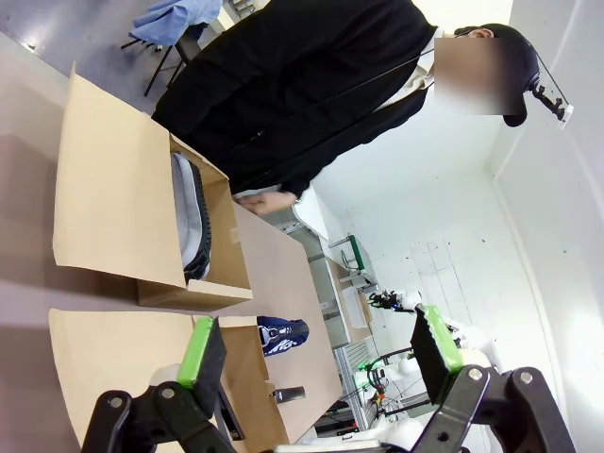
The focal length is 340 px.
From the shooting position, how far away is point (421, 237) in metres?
3.620

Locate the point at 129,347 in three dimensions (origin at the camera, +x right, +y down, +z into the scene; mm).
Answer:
(-156, 106, 273)

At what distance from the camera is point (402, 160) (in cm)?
337.8

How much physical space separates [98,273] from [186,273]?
4.75 inches

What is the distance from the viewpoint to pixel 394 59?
612 mm

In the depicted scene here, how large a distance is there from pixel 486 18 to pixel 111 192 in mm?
3078

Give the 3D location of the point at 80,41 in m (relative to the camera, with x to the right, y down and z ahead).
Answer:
(-1.243, -1.071, 1.426)

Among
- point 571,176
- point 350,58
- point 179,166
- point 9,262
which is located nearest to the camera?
point 9,262

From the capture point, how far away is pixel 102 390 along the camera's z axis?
22.0 centimetres

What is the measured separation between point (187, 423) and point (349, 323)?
2187 mm

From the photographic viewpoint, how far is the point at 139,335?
29.1cm

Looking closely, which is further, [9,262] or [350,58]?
[350,58]

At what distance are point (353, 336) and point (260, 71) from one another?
192.0cm

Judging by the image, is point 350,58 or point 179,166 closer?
point 179,166

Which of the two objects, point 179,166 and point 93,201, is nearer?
point 93,201

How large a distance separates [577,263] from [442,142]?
1.784 meters

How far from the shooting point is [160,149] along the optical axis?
44.1 centimetres

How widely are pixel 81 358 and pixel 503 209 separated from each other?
402.0 centimetres

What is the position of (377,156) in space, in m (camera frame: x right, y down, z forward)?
(0.747, -0.740, 3.257)

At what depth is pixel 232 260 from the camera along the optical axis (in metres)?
0.590

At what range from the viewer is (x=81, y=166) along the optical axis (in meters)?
0.282

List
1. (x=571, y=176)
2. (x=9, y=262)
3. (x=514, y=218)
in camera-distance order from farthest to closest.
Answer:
1. (x=514, y=218)
2. (x=571, y=176)
3. (x=9, y=262)

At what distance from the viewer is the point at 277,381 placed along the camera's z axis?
0.723 m
